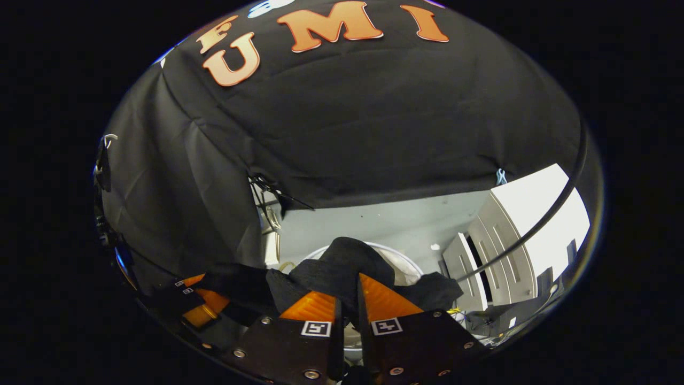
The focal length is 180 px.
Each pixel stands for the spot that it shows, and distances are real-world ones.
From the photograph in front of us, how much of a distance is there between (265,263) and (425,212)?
116.2cm

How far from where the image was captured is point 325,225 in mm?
1139

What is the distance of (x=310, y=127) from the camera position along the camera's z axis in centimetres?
73.6

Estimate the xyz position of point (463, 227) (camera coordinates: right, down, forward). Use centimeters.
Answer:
(76.0, 22.1, 88.1)

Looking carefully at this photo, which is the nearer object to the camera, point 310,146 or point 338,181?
point 310,146

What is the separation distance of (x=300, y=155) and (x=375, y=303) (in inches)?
34.71

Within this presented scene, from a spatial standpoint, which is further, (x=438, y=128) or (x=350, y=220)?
(x=350, y=220)

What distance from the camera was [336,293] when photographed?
0.110 m

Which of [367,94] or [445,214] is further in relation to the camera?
[445,214]

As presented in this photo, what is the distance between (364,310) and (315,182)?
3.196 feet

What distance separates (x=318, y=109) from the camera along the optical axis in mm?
662

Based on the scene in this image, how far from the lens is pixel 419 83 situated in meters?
0.525

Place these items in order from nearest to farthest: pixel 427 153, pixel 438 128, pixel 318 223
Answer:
1. pixel 438 128
2. pixel 427 153
3. pixel 318 223

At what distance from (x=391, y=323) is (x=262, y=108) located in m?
0.886

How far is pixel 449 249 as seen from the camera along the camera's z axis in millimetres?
654

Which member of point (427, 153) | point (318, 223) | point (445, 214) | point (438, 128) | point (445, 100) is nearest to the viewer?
point (445, 100)

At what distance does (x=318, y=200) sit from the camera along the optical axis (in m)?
1.168

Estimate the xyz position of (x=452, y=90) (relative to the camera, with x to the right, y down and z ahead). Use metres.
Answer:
(0.501, -0.553, 0.517)

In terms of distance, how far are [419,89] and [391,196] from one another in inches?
30.07

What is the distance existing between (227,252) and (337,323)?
3.682ft

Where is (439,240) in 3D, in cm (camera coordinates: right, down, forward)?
(57.0, 29.6, 87.2)

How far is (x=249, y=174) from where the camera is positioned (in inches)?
38.07

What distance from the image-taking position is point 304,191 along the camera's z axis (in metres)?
1.095
